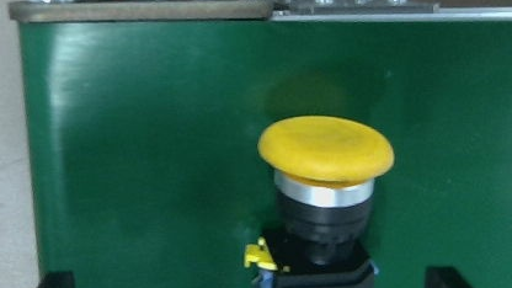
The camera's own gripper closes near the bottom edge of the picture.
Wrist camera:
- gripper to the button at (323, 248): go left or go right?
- Going by the photo, right.
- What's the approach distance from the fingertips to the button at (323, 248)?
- Roughly 1.4 cm ahead of the tips.
